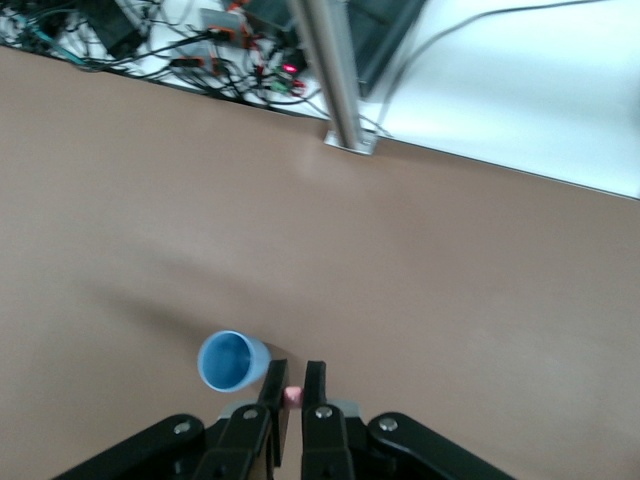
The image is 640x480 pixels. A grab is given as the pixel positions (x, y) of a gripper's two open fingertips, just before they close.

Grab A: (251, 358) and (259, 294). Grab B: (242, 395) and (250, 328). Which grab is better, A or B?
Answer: B

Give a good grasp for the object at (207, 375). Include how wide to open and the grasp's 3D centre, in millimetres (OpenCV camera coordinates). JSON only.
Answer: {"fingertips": [[248, 328], [250, 389]], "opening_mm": 90, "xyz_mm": [-111, 177, 584]}

